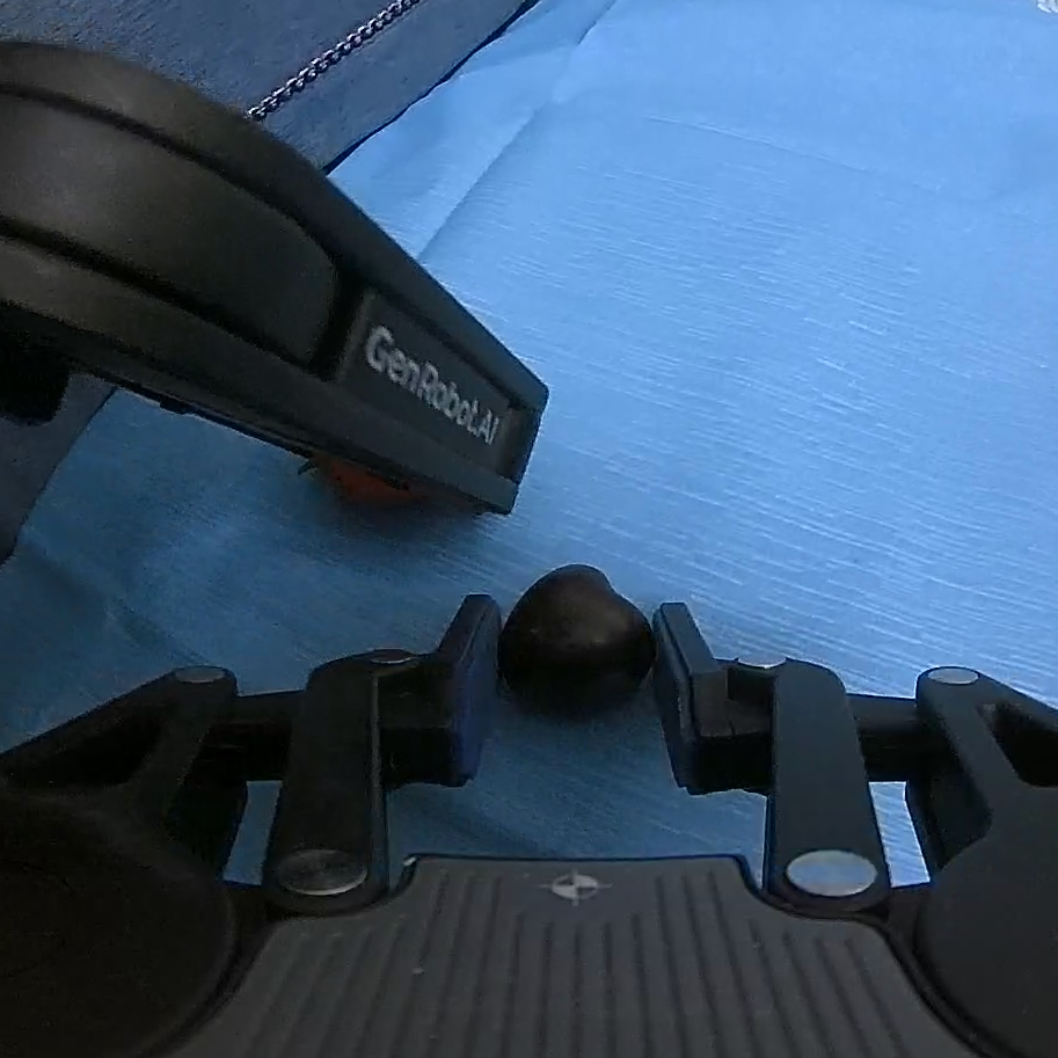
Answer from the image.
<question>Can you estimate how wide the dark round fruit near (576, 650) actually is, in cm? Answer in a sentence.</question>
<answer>For the dark round fruit near (576, 650), the width is 2.4cm.</answer>
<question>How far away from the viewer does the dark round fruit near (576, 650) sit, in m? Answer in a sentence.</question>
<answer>The z-distance from the camera to the dark round fruit near (576, 650) is 0.135m.</answer>
